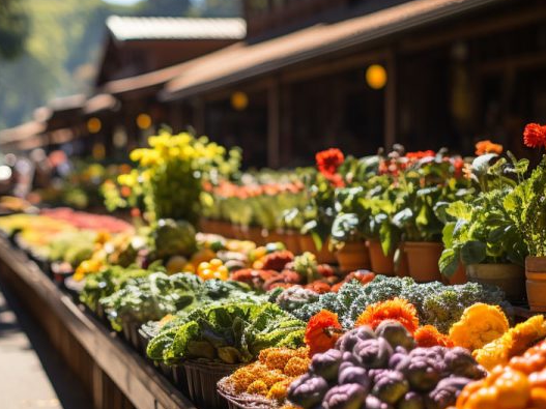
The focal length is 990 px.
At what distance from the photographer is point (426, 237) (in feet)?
17.1

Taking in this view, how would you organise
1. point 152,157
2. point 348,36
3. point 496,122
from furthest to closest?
point 496,122 → point 348,36 → point 152,157

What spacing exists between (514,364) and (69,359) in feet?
21.1

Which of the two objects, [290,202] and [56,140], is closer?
[290,202]

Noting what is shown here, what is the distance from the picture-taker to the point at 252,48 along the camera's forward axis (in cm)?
2116

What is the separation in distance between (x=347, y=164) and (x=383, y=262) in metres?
1.11

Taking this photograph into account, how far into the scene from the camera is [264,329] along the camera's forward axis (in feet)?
14.9

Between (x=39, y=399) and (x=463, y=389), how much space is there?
549cm

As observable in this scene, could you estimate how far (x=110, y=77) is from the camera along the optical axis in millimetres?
40131

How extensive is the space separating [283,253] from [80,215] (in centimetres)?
872

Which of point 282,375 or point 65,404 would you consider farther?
point 65,404

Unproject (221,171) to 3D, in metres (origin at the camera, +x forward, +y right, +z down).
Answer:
(10.93, -0.57, -0.37)

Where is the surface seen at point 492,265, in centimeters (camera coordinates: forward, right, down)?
(440, 97, 27)

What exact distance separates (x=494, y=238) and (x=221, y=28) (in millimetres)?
33995

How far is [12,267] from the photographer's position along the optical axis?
1317cm

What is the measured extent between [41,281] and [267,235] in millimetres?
2864

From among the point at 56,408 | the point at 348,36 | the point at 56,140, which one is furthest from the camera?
the point at 56,140

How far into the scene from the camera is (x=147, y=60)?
35858mm

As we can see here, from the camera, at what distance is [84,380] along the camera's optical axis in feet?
26.4

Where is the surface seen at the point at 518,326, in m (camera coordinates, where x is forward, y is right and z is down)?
(3.53, 0.87, 0.43)

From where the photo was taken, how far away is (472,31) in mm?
12460

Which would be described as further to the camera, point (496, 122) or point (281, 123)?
point (281, 123)

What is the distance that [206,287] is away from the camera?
5.84m
